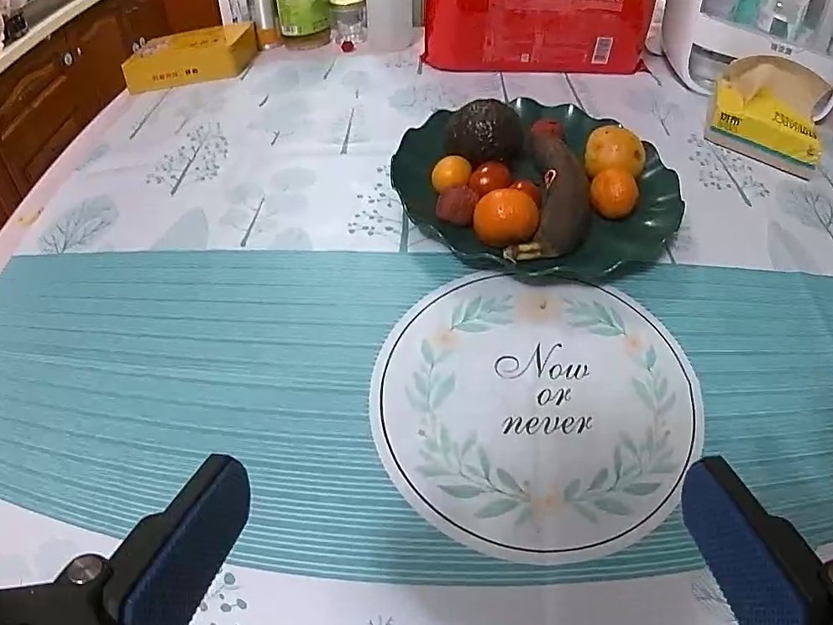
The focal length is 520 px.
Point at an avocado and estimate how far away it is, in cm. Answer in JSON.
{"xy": [484, 129], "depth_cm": 38.9}
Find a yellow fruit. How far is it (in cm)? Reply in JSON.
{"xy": [614, 148], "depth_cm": 39.2}
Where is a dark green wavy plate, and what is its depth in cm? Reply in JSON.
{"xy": [623, 243], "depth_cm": 37.4}
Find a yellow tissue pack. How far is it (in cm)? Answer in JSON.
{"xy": [763, 102], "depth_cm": 45.9}
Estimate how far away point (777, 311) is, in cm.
34.8
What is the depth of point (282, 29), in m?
0.610
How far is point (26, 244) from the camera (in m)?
0.374
